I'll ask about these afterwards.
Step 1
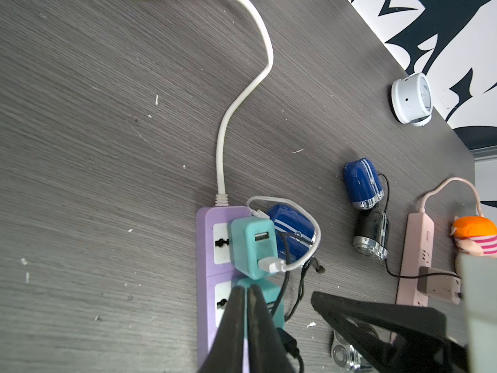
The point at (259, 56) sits 11 in from the camera.
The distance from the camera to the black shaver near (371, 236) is 12 in.
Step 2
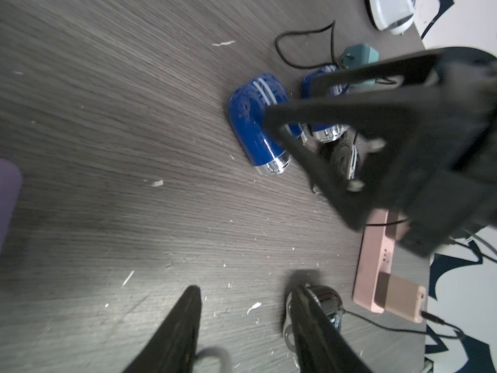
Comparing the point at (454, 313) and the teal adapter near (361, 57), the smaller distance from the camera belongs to the teal adapter near (361, 57).
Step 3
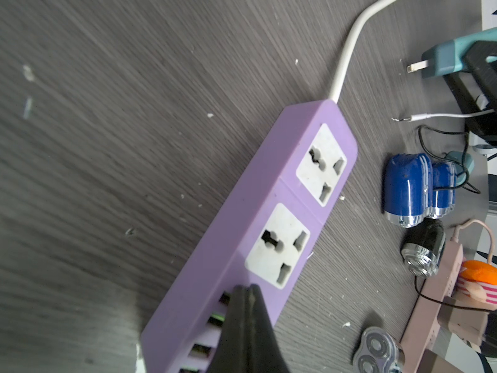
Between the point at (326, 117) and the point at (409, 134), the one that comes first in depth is the point at (326, 117).
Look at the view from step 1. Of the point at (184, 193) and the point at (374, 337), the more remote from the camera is the point at (184, 193).
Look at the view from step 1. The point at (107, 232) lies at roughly 7 in from the camera.
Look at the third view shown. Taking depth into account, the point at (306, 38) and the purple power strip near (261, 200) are 4 in apart.
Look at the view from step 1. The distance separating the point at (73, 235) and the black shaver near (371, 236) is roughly 14 in.
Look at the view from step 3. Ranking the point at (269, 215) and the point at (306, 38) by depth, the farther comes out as the point at (306, 38).
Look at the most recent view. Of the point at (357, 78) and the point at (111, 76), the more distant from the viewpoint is the point at (357, 78).
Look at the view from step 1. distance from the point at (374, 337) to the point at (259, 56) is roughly 12 in
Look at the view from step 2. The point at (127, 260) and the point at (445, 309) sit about 29 in from each other.
